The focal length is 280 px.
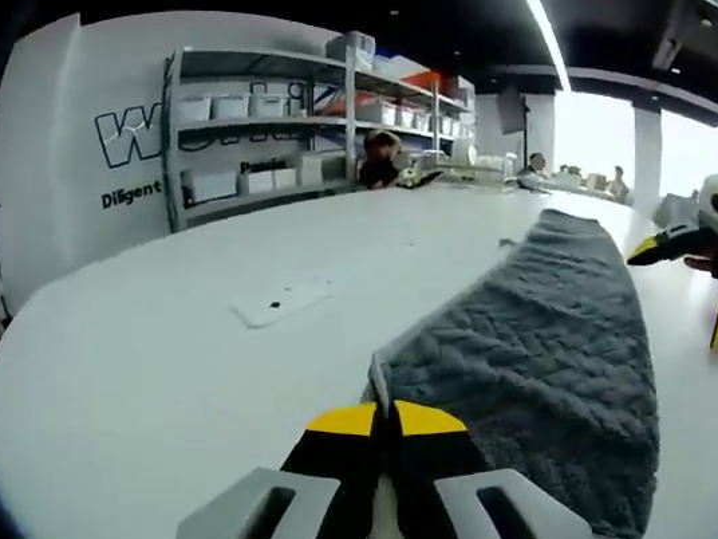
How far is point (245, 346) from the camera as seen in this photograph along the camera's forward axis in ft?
0.642

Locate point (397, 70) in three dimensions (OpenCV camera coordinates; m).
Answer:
(0.507, -3.023, 3.511)

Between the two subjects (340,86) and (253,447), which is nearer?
(253,447)

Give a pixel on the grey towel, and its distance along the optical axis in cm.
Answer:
(552, 346), 15.6 cm

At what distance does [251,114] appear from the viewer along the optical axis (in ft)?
6.213

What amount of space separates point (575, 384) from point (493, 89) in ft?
21.467

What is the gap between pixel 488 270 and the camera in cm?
30.3

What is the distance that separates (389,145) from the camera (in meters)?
2.373

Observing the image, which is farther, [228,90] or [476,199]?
[228,90]

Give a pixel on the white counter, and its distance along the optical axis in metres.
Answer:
(150, 360), 0.174 metres

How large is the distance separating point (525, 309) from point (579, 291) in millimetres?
86

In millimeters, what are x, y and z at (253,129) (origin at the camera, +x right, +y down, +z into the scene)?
(-972, -1262, 2228)

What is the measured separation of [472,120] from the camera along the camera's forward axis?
449.7cm

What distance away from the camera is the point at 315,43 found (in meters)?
2.451

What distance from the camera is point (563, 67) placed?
260.9 centimetres

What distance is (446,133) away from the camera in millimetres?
3596

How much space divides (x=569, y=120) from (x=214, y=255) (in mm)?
6616

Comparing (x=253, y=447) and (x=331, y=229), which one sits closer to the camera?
(x=253, y=447)

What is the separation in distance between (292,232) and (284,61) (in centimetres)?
216.4
